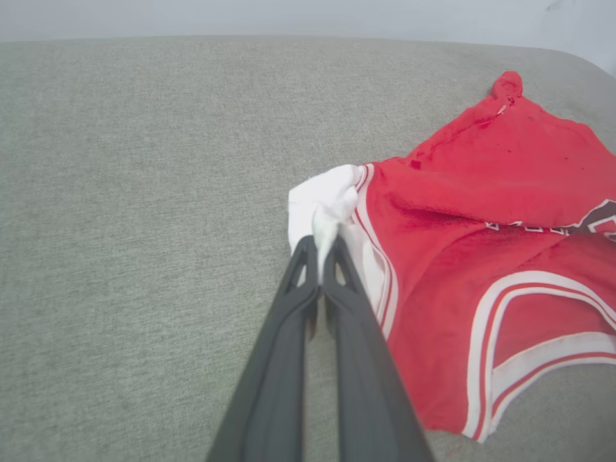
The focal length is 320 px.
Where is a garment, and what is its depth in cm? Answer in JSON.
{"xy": [521, 236], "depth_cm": 24.3}
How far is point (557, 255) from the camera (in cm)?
24.3
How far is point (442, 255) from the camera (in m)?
0.225
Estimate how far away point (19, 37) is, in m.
0.441
